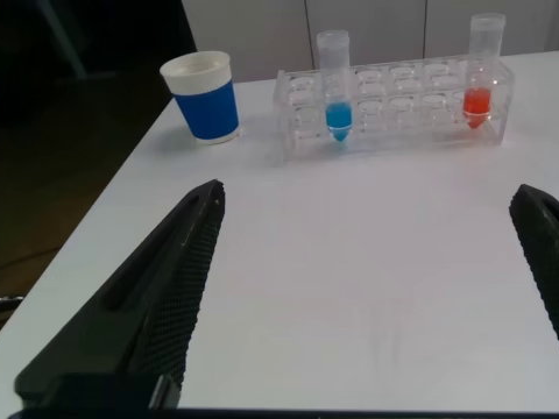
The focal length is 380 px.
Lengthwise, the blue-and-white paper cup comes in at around 0.107 meters.
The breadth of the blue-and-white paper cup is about 0.064 meters.
